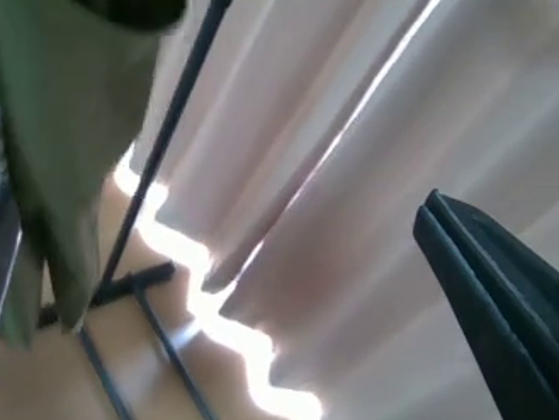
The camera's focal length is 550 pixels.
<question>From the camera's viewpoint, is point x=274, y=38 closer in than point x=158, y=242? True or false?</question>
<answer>True</answer>
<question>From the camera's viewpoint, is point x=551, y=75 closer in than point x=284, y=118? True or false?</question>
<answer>True</answer>
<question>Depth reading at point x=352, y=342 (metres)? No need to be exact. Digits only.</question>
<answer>0.98</answer>
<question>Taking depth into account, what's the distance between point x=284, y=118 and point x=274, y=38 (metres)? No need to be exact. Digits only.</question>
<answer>0.12</answer>
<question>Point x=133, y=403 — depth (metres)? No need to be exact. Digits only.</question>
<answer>0.98</answer>
